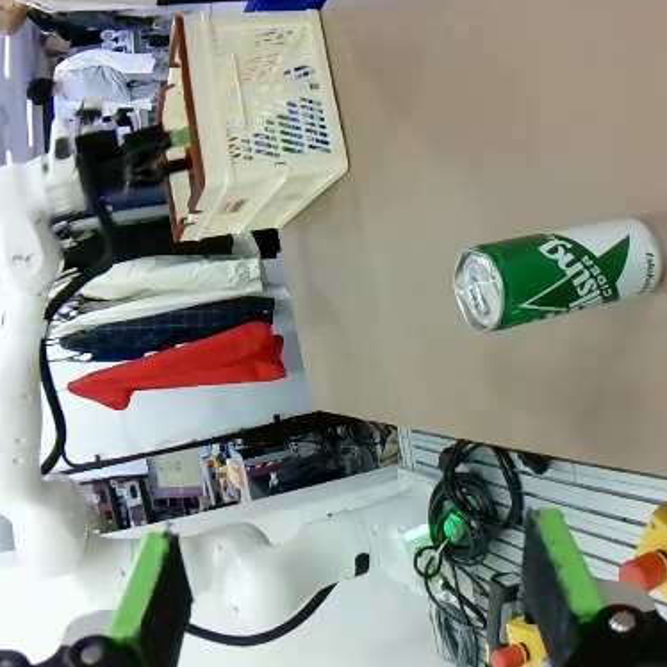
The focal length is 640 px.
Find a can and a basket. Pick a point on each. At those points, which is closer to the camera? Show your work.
Can: at (518, 280), depth: about 34.6 cm
Basket: at (268, 141), depth: about 80.6 cm
Depths: 34.6 < 80.6
Closer: can
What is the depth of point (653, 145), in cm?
37.8
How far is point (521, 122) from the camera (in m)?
0.501
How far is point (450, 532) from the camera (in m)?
1.011
